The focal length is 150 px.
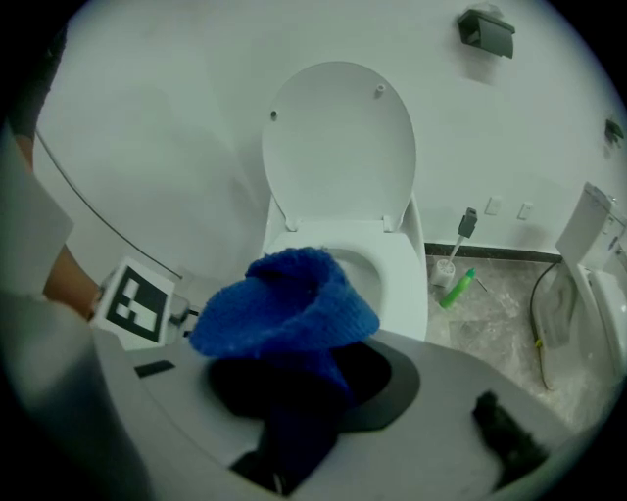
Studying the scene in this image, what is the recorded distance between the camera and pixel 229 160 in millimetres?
631

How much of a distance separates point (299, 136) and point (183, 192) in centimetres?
51.3

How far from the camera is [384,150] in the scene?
264 mm

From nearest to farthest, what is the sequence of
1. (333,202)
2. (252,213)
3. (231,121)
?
(333,202) < (231,121) < (252,213)

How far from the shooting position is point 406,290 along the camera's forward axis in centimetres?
22.9

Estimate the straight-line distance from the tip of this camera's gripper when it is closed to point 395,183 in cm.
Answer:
33.0

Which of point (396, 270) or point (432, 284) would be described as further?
point (432, 284)

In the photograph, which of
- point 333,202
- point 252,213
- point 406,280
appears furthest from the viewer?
point 252,213

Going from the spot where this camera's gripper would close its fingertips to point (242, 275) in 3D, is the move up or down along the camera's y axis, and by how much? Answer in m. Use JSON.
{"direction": "down", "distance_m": 0.095}

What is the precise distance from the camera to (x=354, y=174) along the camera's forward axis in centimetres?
32.1

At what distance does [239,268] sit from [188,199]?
1.406 feet

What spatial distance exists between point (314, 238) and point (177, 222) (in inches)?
21.50

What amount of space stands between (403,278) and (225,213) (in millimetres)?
766

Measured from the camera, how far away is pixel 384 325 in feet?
0.67

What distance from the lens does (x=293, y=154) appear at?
0.34 meters

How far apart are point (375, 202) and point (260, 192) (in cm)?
68.1

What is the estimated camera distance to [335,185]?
351 mm

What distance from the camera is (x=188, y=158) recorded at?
17.53 inches

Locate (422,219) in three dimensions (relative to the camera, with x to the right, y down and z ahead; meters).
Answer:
(0.519, -0.142, 0.613)

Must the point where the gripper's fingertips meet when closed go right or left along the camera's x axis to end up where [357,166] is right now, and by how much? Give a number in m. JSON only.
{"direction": "right", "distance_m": 0.105}

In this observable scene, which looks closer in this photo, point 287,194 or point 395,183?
point 395,183

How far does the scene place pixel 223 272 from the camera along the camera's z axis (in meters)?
0.66

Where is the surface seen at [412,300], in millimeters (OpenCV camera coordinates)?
(163, 86, 212)

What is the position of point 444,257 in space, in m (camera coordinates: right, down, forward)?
(0.741, 0.050, 0.688)

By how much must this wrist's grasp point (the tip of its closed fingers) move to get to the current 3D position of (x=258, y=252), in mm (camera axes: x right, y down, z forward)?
(-343, -29, 775)

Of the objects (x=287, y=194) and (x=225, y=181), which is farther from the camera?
(x=225, y=181)

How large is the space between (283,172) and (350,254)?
0.923ft
